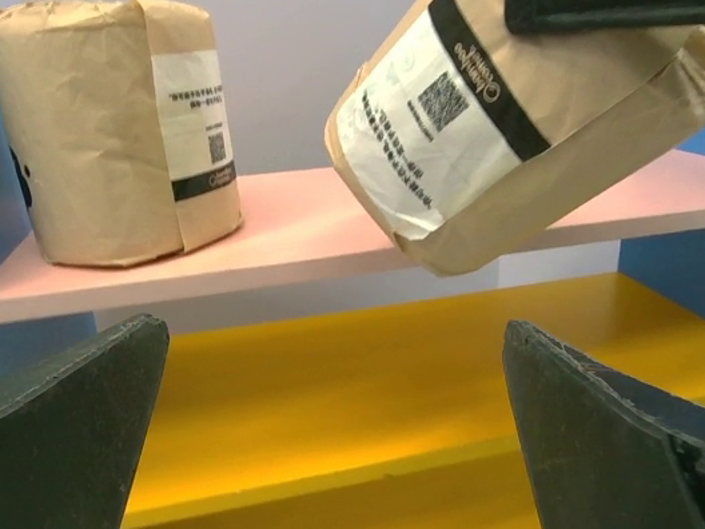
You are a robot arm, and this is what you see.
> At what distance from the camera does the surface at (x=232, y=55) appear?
That's 55.1 cm.
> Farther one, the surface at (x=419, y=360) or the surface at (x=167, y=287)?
The surface at (x=419, y=360) is further.
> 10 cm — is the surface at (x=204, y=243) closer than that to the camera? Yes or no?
No.
